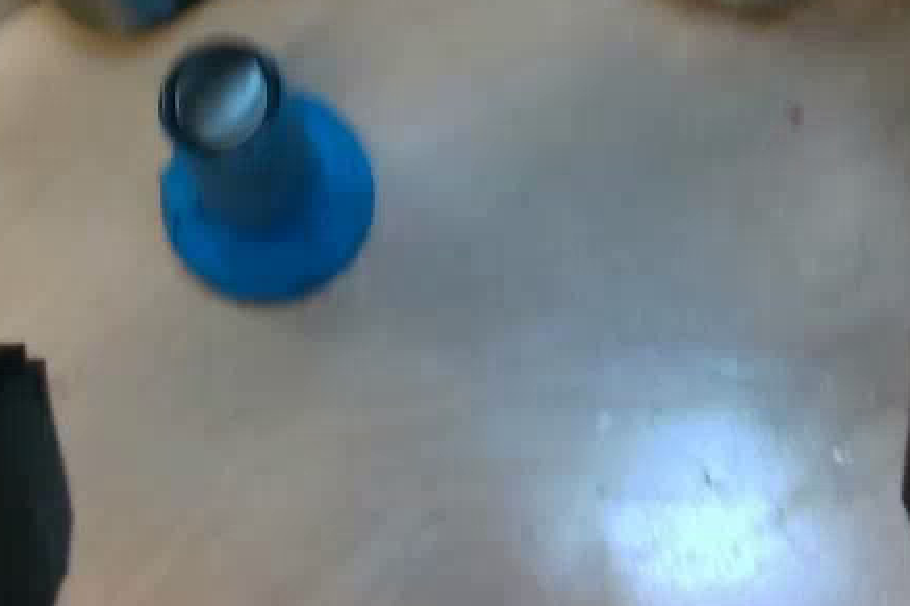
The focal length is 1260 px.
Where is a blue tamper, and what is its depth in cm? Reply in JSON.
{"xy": [267, 175], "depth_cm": 26.0}
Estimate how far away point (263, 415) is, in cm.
29.5
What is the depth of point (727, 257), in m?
0.306
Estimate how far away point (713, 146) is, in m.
0.315
